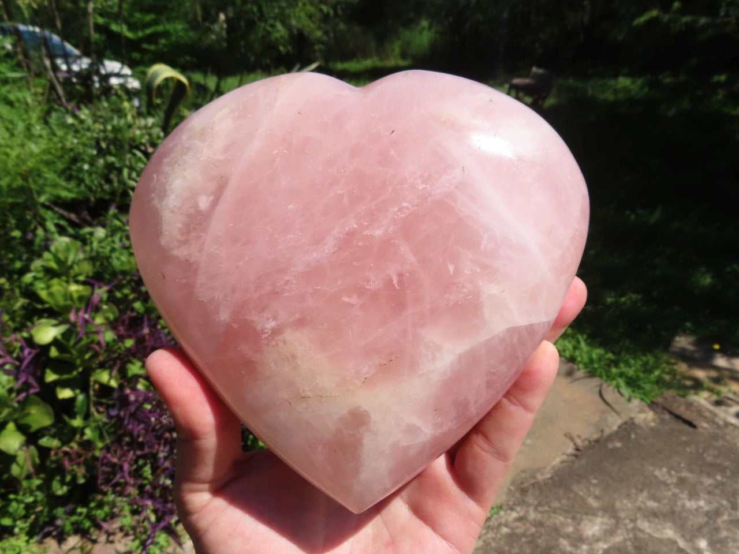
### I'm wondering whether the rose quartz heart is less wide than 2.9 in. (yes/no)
No

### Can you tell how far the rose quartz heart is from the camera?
~11.2 in

